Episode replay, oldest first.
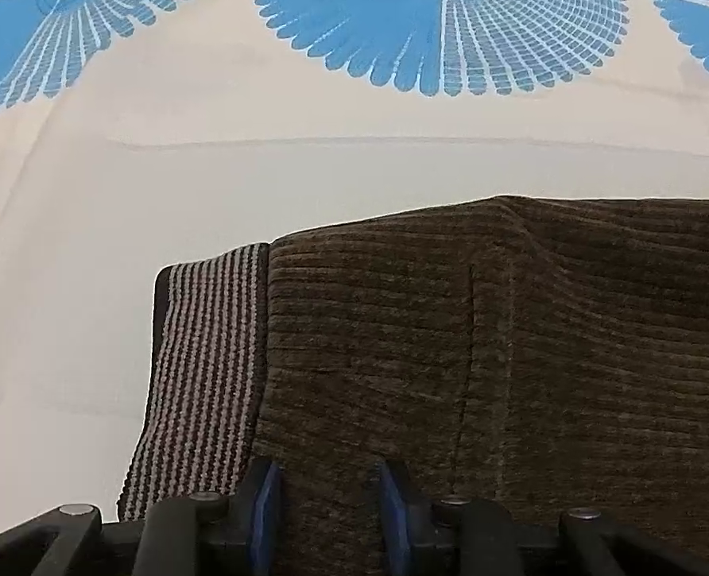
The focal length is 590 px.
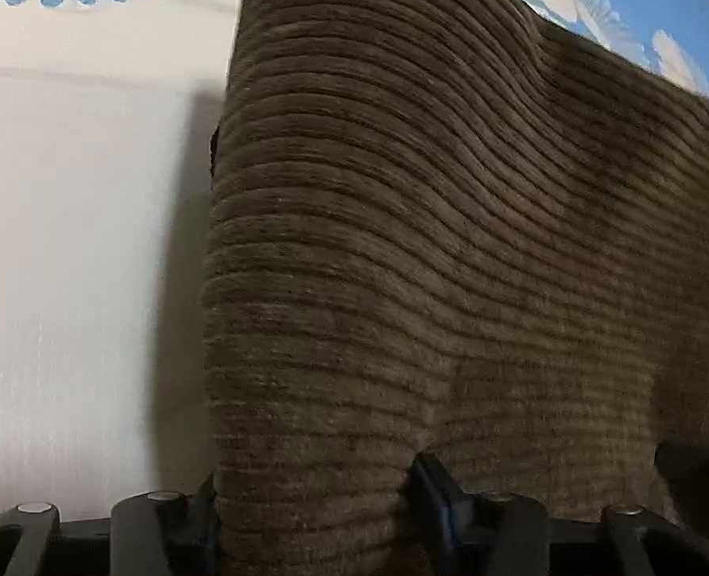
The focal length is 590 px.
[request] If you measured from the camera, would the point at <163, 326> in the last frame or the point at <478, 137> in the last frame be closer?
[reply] the point at <478, 137> in the last frame
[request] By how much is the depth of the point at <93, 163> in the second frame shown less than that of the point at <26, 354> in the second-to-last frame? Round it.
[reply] 5 centimeters
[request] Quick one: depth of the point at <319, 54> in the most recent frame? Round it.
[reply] 14 centimeters
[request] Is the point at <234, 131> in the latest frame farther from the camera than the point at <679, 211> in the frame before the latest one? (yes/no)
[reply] no
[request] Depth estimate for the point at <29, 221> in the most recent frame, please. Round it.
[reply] 18 centimeters
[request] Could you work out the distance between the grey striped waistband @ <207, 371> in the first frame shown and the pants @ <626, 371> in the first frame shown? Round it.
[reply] 15 centimeters
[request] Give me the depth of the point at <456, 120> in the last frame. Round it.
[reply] 16 centimeters
